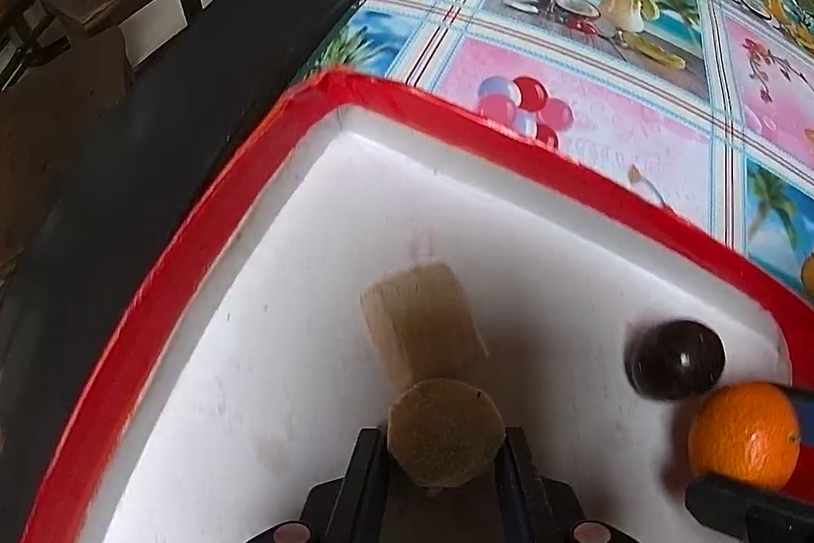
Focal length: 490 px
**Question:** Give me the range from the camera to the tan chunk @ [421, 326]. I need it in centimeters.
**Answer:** 11.8

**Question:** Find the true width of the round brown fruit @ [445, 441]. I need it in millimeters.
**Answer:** 26

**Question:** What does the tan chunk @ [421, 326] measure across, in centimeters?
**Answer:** 2.5

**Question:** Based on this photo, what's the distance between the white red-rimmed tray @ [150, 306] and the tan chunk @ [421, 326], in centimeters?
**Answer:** 7.2

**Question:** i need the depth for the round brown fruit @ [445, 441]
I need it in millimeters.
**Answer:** 108

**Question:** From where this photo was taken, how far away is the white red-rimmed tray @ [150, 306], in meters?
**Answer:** 0.110

